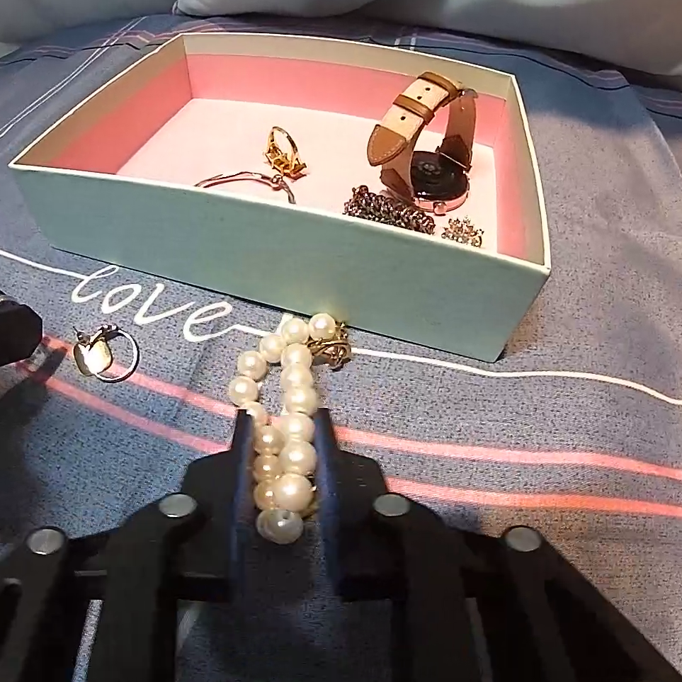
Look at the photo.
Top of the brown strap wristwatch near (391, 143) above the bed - 5.0 centimetres.
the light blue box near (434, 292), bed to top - 4.5 centimetres.
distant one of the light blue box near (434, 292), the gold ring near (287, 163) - The gold ring.
